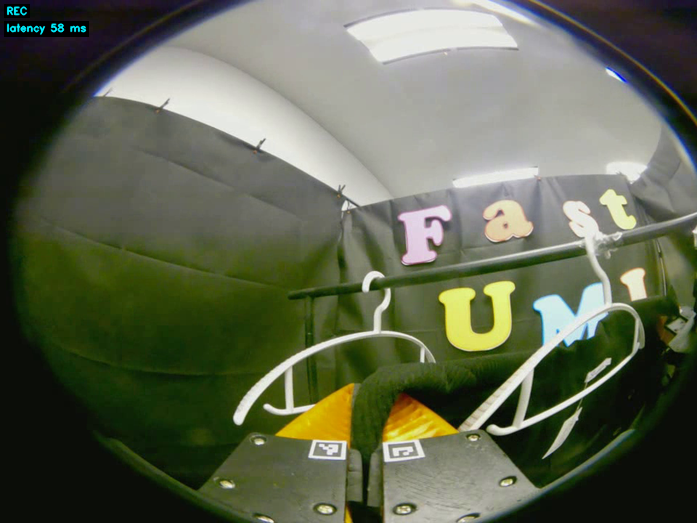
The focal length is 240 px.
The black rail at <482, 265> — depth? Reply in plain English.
It's about 24.5 cm away.
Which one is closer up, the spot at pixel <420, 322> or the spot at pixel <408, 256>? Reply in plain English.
The spot at pixel <420, 322> is closer to the camera.
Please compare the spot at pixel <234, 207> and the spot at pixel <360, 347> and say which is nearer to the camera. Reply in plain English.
It looks like the spot at pixel <234, 207> is nearer.
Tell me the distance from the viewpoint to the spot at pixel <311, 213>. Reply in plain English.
Somewhere near 122.3 cm.
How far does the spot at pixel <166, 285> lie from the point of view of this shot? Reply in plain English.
I'd estimate 57.1 cm.
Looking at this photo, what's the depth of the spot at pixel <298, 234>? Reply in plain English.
It's about 111.5 cm away.
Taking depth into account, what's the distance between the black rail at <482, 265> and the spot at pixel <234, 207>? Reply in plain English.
Somewhere around 92.2 cm.
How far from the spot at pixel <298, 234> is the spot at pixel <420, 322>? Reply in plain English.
73.9 cm
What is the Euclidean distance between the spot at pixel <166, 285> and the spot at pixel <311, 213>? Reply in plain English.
Just about 84.2 cm.
